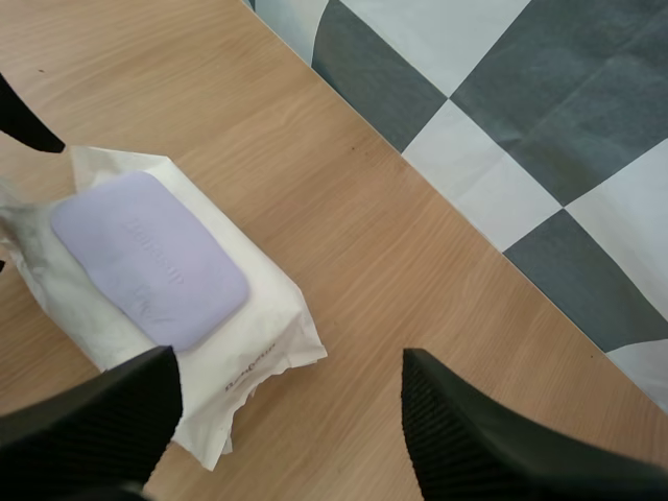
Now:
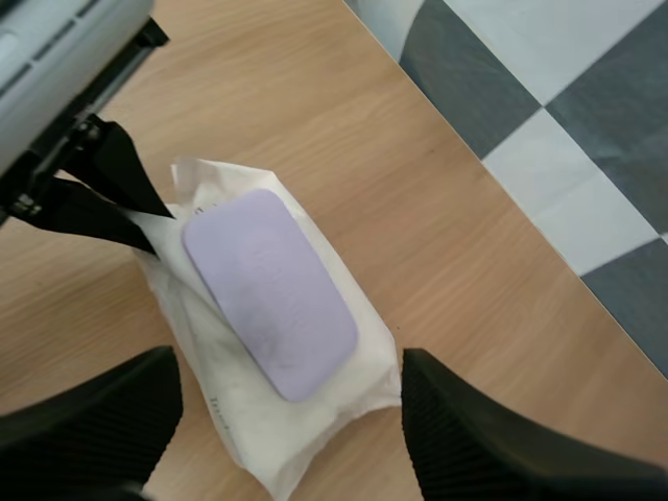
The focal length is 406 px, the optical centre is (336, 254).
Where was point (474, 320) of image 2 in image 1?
[408, 306]
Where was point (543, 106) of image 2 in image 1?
[448, 98]
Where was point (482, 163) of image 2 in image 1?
[402, 155]
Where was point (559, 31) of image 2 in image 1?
[452, 28]
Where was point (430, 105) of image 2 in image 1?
[347, 105]
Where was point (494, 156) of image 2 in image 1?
[410, 147]
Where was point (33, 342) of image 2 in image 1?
out of view
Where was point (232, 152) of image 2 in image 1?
hidden
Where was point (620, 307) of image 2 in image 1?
[540, 276]
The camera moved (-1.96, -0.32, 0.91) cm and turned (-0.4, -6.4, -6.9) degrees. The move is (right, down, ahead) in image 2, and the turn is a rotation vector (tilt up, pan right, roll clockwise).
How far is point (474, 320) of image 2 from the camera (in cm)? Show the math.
In image 1: (408, 306)
Lens distortion: small
Without the rotation = (408, 306) rotated by (0.4, 6.4, 6.9) degrees = (449, 316)
Parallax in x = 449 − 474 = -25 px
Pixels from centre = 449 − 336 = 113 px
Depth = (focal length × move right − pixels from centre × move ahead) ÷ parallax = (406 × (-1.96) − 113 × 0.91) ÷ (-25) = (-795.76 − 102.83) ÷ (-25) = -898.59 ÷ (-25) = 35.9 cm
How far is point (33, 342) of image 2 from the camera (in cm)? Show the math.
In image 1: out of view, so can't triangulate
Depth by eye ≈ 25.7 cm
